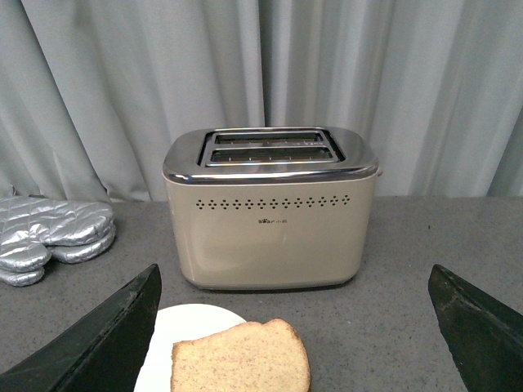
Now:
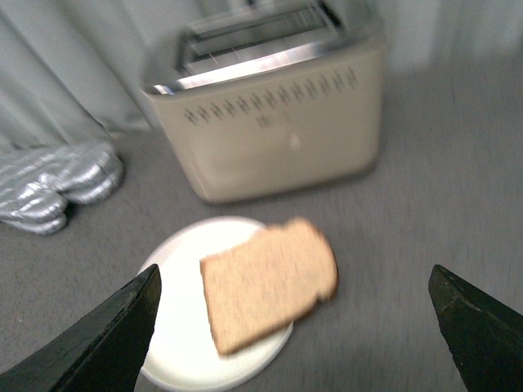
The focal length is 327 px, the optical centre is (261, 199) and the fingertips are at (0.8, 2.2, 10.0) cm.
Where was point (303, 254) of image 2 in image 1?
[279, 357]
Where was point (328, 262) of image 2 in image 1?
[302, 369]
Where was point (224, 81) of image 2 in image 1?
[236, 180]
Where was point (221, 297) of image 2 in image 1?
[188, 387]
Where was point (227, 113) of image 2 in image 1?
[232, 207]
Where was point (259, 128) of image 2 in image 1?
[257, 227]
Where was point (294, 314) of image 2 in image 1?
out of view
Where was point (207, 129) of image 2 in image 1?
[210, 218]
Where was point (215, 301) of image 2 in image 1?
[180, 390]
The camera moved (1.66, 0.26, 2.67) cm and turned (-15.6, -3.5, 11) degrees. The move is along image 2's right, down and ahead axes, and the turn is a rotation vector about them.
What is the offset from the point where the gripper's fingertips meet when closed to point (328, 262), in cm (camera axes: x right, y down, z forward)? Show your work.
Match in image 1: (302, 369)
Lens distortion: small, but the shift is too small to rely on once the turn is undone
Estimated depth ≈ 30.8 cm
Right of the camera = (x − centre x) × depth ÷ focal length = (328 − 261) × 30.8 ÷ 327 = 6.3 cm
Down from the camera = (y − centre y) × depth ÷ focal length = (262 − 199) × 30.8 ÷ 327 = 5.9 cm
From the fingertips = (right, down, depth) − fingertips = (6.3, 5.9, 30.8) − (0.8, 2.2, 10.0) = (5.5, 3.7, 20.8) cm
Between the fingers? no
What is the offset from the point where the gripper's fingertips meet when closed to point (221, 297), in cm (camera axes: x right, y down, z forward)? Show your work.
Match in image 1: (188, 387)
Lens distortion: small
Corrected for the turn = (188, 387) rotated by (15.6, 3.5, -11) degrees = (240, 289)
Shift in x = 240 − 221 = 19 px
Pixels from centre = 240 − 261 = -21 px
Depth = (focal length × move right − pixels from centre × move ahead) ÷ shift = (327 × 1.66 − (-21) × 2.67) ÷ 19 = (542.82 − (-56.07)) ÷ 19 = 598.89 ÷ 19 = 31.5 cm
Right of the camera = (x − centre x) × depth ÷ focal length = (221 − 261) × 31.5 ÷ 327 = -3.9 cm
Down from the camera = (y − centre y) × depth ÷ focal length = (297 − 199) × 31.5 ÷ 327 = 9.4 cm
From the fingertips = (right, down, depth) − fingertips = (-3.9, 9.4, 31.5) − (0.8, 2.2, 10.0) = (-4.7, 7.2, 21.5) cm
Between the fingers? no
